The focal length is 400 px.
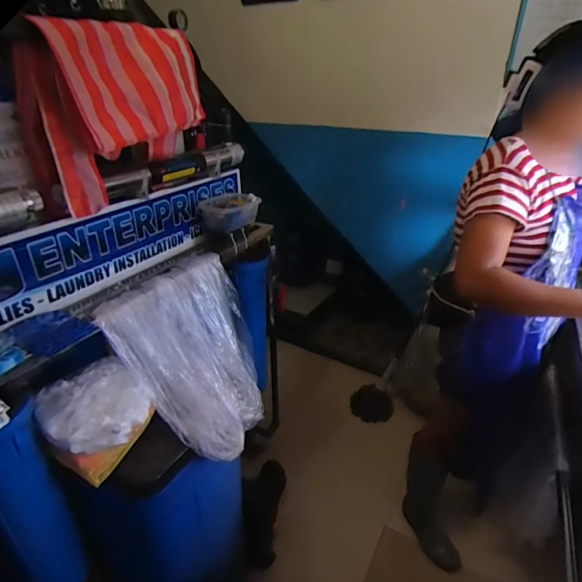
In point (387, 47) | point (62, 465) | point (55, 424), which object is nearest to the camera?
point (55, 424)

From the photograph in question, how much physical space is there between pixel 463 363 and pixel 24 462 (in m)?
1.02

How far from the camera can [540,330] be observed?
3.066 ft

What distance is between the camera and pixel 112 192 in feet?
2.54

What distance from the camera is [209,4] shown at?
159.2cm

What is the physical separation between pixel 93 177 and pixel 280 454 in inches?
52.51

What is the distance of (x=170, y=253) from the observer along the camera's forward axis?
1.01 meters

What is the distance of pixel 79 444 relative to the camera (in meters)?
0.67

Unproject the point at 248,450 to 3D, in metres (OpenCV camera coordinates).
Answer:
(-0.174, 0.649, 1.622)

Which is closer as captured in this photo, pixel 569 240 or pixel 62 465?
pixel 62 465

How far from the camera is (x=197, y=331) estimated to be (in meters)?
0.88

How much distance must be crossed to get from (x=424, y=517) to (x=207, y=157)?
4.246ft

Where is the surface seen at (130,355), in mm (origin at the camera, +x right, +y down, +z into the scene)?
(-303, 121, 752)

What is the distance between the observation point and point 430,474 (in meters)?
1.30

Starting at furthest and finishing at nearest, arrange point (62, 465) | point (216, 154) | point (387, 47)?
point (387, 47) > point (216, 154) > point (62, 465)

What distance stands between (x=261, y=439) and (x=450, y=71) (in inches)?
67.22

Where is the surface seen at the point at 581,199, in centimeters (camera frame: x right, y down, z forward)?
(67.7, -21.3, 92.7)

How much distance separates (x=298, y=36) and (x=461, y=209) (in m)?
1.17

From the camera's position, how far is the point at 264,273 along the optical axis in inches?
47.15

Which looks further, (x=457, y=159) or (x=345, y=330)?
(x=345, y=330)

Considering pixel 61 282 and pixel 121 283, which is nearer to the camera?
pixel 61 282

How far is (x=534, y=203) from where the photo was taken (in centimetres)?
85.4

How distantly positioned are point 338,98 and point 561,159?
1094mm
